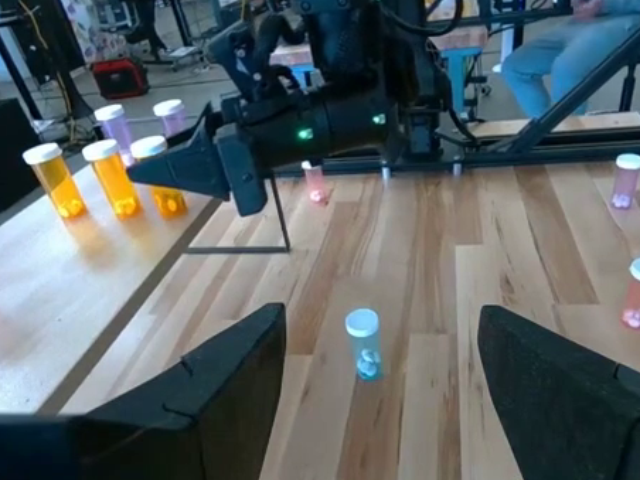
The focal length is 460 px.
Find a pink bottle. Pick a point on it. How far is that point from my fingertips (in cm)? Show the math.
Where the fingertips would meet: pixel (392, 327), depth ≈ 11.0 cm
Pink bottle: pixel (627, 160), depth ≈ 52.9 cm
Ahead = object depth - fingertip depth = 52.9 - 11.0 = 41.9 cm
Right of the fingertips ≈ 31.3 cm
Down from the fingertips ≈ -12.0 cm
Total distance = √(ahead² + right² + down²) = √(41.9² + 31.3² + (-12.0)²) = 53.7 cm
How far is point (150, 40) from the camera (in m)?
5.235
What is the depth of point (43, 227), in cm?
39.6
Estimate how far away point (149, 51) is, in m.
5.325
